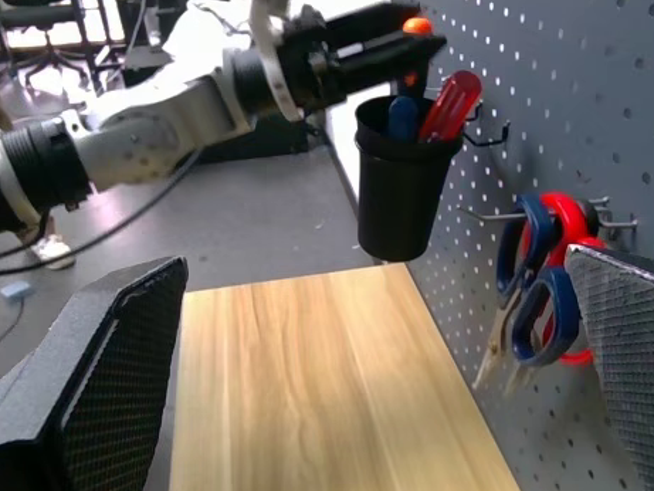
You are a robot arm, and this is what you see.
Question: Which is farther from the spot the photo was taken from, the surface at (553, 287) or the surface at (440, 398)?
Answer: surface at (440, 398)

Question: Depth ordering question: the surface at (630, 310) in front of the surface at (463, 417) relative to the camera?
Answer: Yes.

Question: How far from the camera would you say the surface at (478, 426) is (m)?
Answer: 0.516

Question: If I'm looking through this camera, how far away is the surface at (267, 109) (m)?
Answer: 0.379

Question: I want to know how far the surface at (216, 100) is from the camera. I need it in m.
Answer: 0.371

